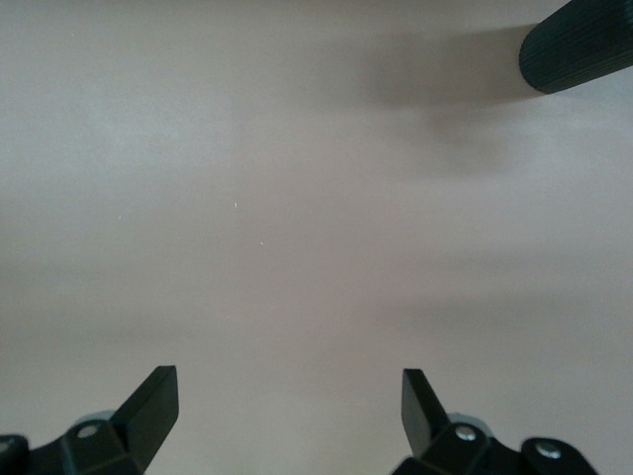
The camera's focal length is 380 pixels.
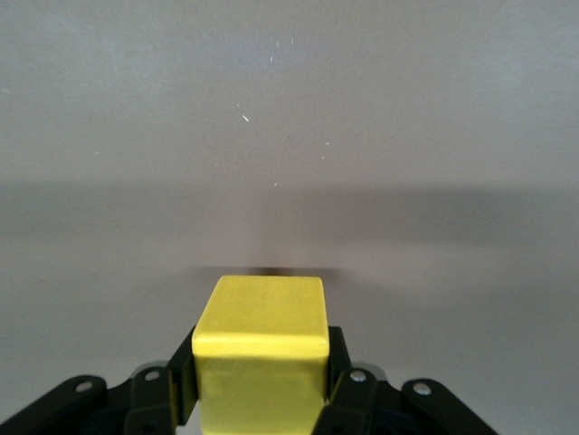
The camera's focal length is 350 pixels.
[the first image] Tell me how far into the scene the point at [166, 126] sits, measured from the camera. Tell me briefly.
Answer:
About 53.8 centimeters.
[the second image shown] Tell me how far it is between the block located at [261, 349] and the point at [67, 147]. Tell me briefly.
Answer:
Around 14.8 centimeters.
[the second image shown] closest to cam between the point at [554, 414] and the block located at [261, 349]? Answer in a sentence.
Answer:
It's the block located at [261, 349].
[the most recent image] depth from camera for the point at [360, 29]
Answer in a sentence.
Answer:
The camera is 16.6 centimeters from the point at [360, 29].
